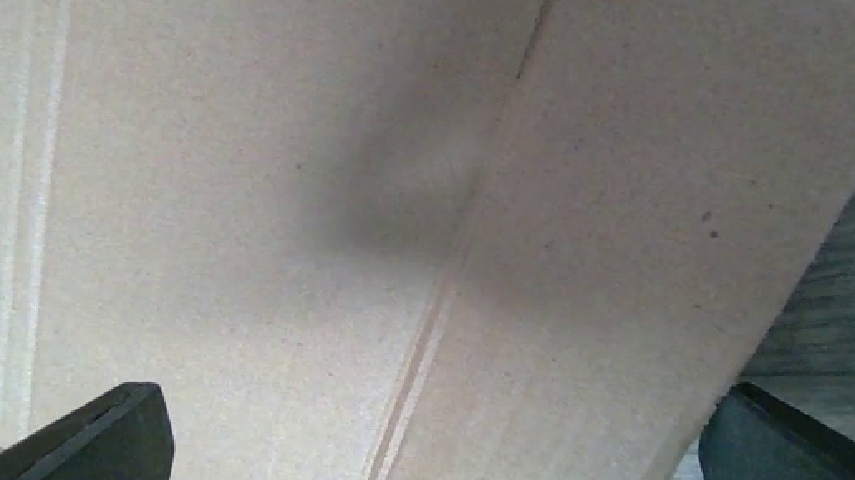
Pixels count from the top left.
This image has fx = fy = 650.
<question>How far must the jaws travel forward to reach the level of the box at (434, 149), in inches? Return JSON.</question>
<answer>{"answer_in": 1}</answer>
